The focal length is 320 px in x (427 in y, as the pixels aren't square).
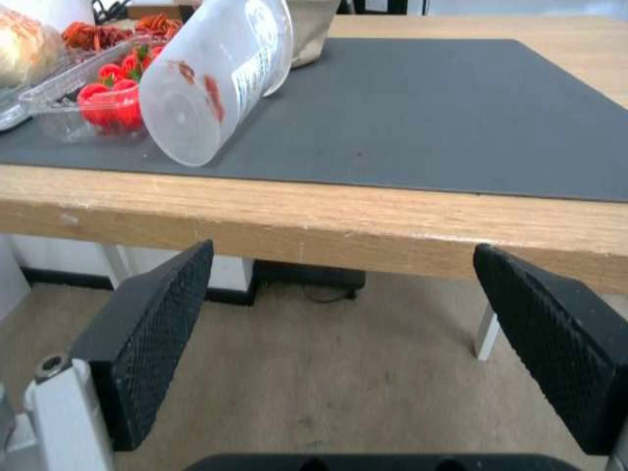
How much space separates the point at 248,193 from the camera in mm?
202

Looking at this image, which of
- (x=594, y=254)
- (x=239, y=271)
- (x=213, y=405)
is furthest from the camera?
(x=239, y=271)

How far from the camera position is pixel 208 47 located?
20.3cm

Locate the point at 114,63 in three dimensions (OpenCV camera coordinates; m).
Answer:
(-0.213, -0.140, 0.334)

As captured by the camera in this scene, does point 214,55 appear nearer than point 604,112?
Yes

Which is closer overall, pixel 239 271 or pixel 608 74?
pixel 608 74

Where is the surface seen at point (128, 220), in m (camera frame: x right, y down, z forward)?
(-0.115, -0.008, 0.194)

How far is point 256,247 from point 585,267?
0.176 metres

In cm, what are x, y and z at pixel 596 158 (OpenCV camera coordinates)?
(20.1, -4.3, 22.4)

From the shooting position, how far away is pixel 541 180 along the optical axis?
207 millimetres

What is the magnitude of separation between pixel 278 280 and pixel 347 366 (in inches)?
13.87

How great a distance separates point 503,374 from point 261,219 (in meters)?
1.032

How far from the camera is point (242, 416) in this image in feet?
2.905

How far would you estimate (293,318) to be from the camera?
1113 millimetres

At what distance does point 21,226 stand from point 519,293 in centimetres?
28.1

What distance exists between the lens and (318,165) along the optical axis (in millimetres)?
223

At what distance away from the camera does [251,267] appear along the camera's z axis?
1.160m

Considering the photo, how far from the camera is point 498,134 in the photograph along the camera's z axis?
0.259 m

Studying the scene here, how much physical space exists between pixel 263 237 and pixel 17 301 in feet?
4.895

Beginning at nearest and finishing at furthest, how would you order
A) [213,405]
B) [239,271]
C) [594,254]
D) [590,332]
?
[590,332], [594,254], [213,405], [239,271]

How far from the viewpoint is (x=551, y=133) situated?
0.257 meters

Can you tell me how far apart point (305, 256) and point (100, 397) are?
0.406ft

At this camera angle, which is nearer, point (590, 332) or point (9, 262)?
point (590, 332)
